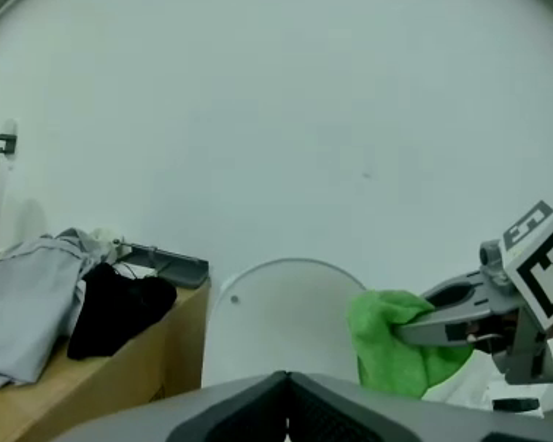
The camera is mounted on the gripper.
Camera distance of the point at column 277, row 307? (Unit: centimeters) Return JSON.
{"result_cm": 37.8}
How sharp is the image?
The image is somewhat soft and lacks fine detail.
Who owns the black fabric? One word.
Unknown
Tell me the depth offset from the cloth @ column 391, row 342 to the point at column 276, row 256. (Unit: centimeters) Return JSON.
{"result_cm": 42.7}
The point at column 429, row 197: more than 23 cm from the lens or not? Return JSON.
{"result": true}
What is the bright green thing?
It is a piece of green cloth held by a robot gripper.
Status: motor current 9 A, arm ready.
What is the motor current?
The motor current is 9 A.
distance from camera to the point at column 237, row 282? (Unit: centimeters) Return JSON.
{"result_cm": 38.8}
